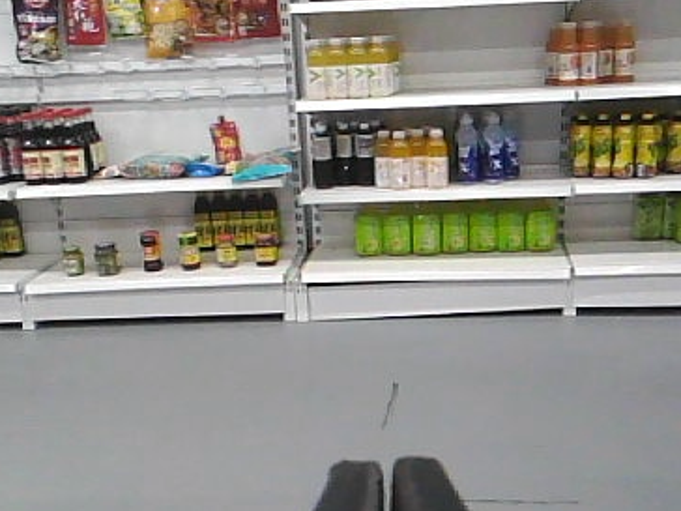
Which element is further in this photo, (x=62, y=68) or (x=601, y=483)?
(x=62, y=68)

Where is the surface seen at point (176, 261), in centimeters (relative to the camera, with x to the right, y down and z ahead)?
(-57.3, 2.2, 326.3)

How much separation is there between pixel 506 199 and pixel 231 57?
3.459 ft

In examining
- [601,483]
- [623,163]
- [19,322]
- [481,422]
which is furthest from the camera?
[19,322]

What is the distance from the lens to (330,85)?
9.558ft

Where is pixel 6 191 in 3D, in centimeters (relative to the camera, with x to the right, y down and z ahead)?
(-109.5, -20.6, 311.8)

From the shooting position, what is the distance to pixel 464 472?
1993 millimetres

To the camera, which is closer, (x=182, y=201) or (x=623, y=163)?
(x=623, y=163)

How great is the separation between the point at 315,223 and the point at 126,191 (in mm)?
675

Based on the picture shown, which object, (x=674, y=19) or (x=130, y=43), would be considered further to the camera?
(x=130, y=43)

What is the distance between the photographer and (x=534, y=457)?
2.047m

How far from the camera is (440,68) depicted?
10.249 feet

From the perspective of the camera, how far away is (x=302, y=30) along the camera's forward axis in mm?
3149

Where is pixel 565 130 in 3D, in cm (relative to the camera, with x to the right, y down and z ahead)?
(76.2, -42.4, 313.3)

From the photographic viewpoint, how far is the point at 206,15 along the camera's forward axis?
316.1cm

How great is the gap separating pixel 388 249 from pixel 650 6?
1150 mm

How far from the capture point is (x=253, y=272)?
3.082 meters

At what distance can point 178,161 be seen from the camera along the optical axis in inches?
123.49

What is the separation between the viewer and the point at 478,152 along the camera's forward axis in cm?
297.0

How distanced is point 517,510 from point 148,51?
6.852ft

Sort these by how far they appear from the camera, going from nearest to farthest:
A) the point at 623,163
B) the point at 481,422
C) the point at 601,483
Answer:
the point at 601,483, the point at 481,422, the point at 623,163

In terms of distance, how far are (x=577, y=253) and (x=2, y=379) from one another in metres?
1.832

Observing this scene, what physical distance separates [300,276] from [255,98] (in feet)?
2.212
